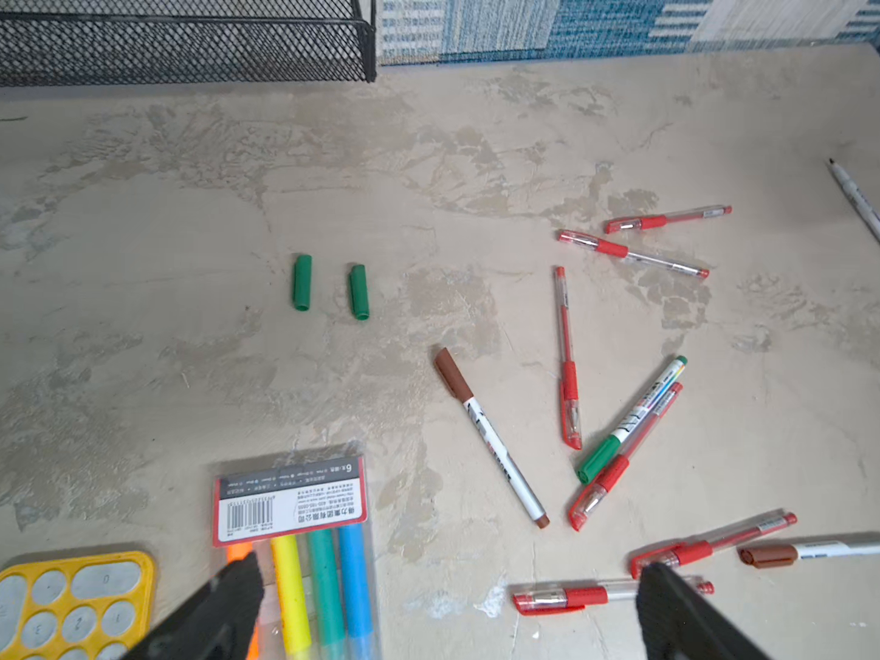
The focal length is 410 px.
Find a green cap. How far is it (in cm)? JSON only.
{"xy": [611, 444], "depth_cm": 31.2}
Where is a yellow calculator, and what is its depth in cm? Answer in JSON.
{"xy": [64, 614], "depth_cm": 22.8}
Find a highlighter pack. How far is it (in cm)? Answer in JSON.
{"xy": [290, 512], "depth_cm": 25.5}
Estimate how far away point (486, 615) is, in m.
0.27
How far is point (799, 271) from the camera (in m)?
0.41
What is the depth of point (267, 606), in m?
0.25
